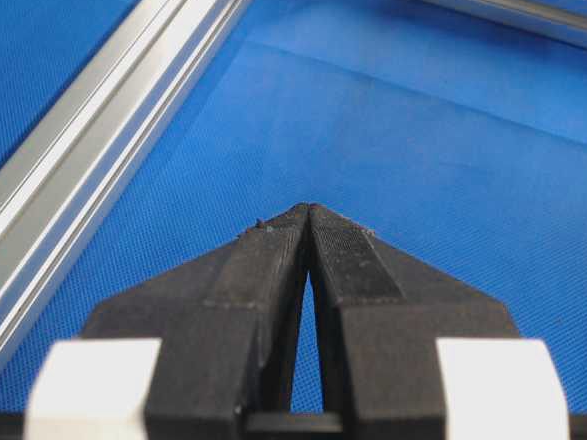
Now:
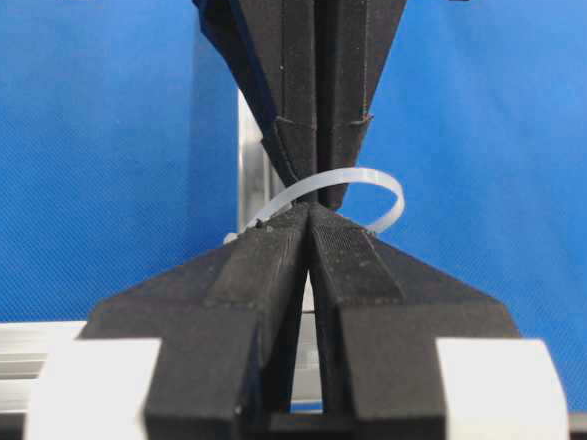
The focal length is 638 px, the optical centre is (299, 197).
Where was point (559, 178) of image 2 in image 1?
out of view
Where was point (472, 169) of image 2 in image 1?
out of view
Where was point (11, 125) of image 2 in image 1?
hidden
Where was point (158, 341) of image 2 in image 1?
on the gripper
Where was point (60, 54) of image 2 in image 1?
[513, 311]
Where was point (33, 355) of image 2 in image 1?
out of view
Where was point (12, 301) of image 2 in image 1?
out of view
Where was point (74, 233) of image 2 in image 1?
out of view
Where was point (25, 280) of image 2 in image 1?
out of view
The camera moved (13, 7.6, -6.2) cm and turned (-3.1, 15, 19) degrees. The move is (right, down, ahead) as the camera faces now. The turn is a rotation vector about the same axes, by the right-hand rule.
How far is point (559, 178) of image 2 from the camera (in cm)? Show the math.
In image 1: out of view, so can't triangulate
Estimated depth ≈ 28.0 cm
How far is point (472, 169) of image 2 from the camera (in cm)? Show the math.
In image 1: out of view, so can't triangulate
Estimated depth ≈ 27.8 cm
